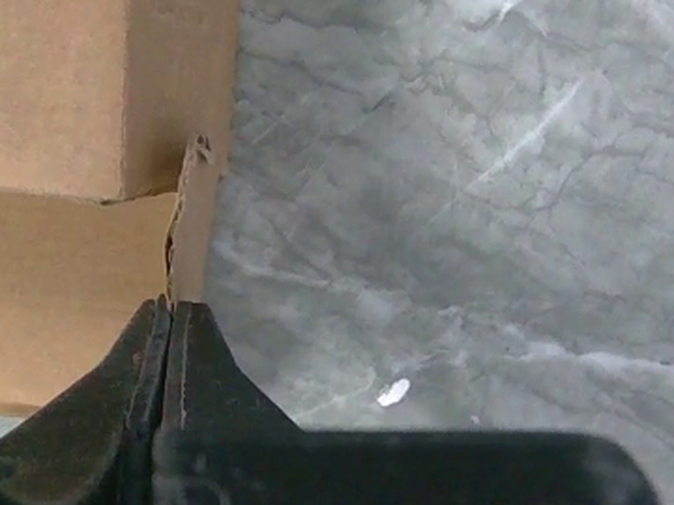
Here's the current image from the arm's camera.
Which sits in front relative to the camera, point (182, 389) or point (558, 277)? point (182, 389)
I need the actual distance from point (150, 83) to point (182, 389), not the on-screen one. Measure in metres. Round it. 0.06 m
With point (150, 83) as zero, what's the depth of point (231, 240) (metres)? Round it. 0.06 m
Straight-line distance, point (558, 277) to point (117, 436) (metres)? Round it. 0.12 m
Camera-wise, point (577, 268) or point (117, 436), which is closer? point (117, 436)
